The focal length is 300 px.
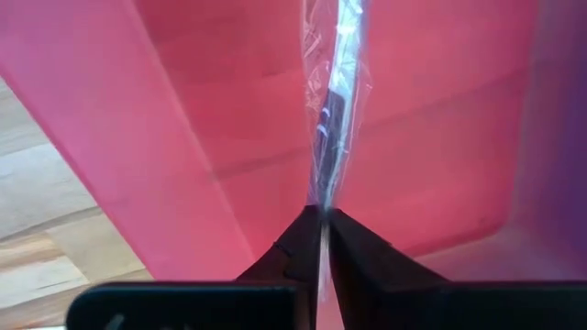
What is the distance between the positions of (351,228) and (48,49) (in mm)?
136

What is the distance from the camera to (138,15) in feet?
0.38

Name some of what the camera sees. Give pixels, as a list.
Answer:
- dark-handled toothbrush [335,101]

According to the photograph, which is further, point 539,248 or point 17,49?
point 539,248

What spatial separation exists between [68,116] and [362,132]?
137 mm

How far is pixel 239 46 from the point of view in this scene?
0.410 feet

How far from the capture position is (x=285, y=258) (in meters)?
0.07

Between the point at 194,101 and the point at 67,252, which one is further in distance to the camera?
the point at 67,252

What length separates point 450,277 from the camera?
198mm

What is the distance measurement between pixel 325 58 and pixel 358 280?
94 millimetres

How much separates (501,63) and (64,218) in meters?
0.24

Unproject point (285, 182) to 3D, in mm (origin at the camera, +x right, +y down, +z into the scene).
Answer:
(-6, 8, 161)

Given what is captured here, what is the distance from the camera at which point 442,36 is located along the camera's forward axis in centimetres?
13.3

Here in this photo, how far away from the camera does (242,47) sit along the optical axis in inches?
4.93

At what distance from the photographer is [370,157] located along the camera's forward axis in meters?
0.16

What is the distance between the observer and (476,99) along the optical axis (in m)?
0.15

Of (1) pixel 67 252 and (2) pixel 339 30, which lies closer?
(2) pixel 339 30

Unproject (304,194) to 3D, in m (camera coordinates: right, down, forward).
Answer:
(0.004, 0.015, 0.167)
